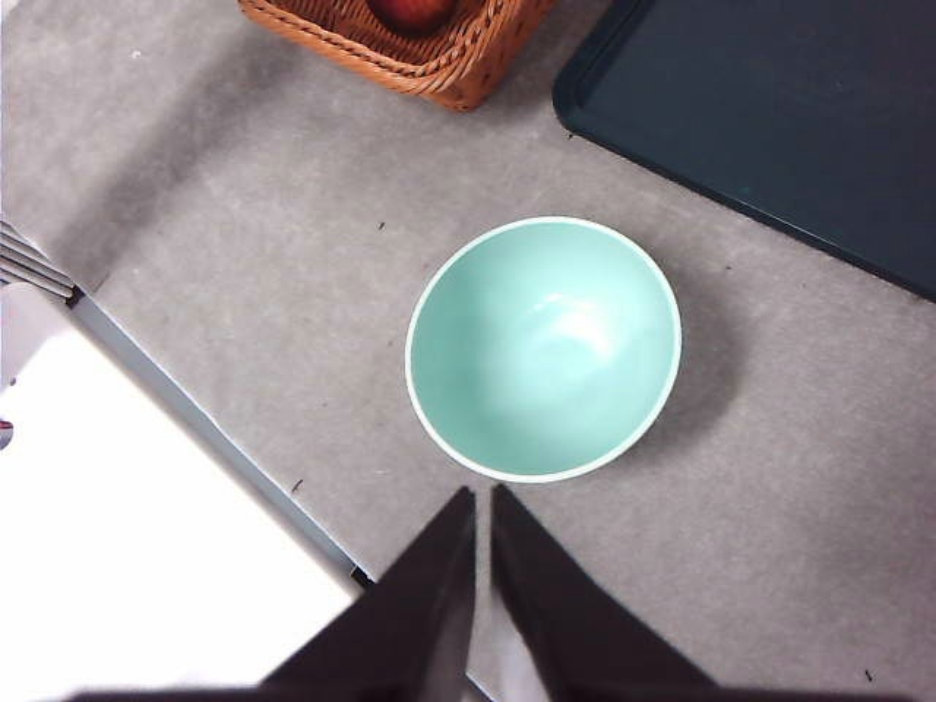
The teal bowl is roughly 122 millimetres across.
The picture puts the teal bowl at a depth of 337 millimetres.
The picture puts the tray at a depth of 334 millimetres.
